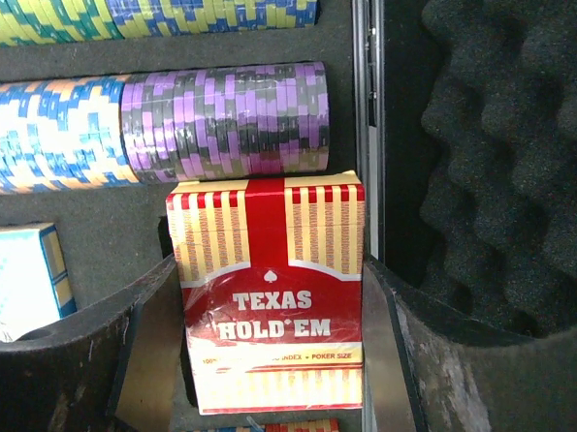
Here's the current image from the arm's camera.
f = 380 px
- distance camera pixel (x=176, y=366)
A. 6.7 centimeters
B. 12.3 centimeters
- B. 12.3 centimeters
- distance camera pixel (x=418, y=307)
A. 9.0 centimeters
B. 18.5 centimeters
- A. 9.0 centimeters
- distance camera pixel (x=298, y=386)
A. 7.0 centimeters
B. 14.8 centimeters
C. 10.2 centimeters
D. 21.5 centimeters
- B. 14.8 centimeters
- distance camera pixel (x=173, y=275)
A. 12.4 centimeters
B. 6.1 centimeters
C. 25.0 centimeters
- A. 12.4 centimeters
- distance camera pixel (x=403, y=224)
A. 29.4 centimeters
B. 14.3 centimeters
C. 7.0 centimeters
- B. 14.3 centimeters
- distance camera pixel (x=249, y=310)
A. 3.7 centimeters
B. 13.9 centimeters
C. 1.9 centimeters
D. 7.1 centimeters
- B. 13.9 centimeters
